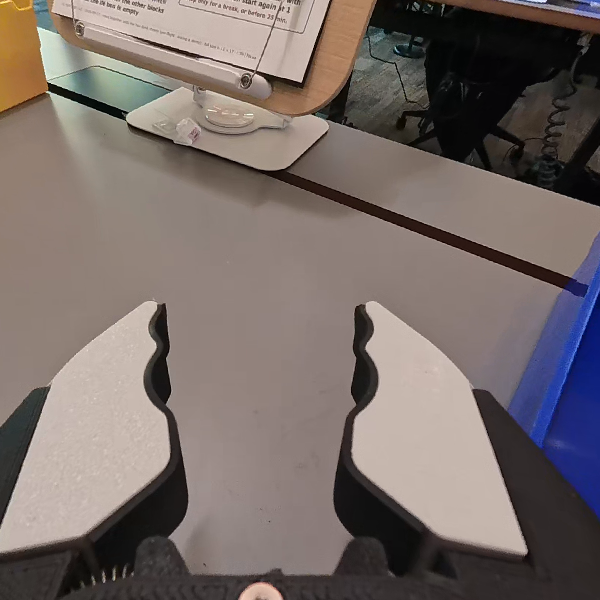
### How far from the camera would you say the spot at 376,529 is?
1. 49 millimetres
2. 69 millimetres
2

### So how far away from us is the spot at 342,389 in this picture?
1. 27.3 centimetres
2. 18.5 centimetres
1

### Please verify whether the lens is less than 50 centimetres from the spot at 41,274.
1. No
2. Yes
2

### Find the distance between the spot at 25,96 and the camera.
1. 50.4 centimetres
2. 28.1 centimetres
1

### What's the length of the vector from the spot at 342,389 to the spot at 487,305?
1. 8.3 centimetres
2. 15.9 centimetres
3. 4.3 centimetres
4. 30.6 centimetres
2

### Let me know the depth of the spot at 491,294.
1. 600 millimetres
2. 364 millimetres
2

